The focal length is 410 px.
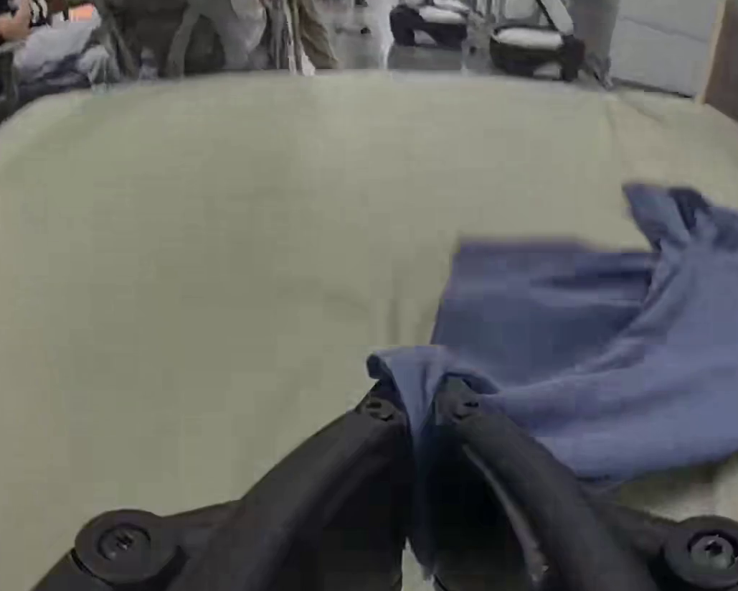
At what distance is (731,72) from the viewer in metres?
0.711

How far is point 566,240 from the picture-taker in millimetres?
388

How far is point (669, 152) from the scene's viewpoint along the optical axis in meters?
0.569

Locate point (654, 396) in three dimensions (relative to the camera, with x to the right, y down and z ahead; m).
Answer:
(0.173, 0.073, 0.212)

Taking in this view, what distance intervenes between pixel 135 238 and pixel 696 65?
3.818m

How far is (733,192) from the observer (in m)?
0.473

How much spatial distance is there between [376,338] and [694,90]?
3.751 m

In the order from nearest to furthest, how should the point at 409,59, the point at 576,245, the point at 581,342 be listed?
the point at 581,342, the point at 576,245, the point at 409,59

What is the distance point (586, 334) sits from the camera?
28.3 centimetres

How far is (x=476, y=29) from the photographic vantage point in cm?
318.1

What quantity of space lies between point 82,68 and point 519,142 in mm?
1461

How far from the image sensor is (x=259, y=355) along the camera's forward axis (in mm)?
296

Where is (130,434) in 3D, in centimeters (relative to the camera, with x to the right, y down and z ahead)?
(-16.0, 10.0, 24.3)

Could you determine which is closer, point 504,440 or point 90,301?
point 504,440

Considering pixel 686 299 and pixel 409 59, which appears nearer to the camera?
pixel 686 299

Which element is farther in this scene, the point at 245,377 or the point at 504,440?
the point at 245,377

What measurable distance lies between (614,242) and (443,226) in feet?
0.626

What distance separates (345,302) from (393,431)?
24.4cm

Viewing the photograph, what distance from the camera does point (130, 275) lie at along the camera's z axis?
13.82 inches

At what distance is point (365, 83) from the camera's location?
0.780 m

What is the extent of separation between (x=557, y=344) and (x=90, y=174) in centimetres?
61.8

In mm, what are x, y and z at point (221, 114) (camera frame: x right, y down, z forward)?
(-269, -304, 643)

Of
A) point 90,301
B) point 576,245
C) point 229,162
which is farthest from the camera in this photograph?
point 229,162
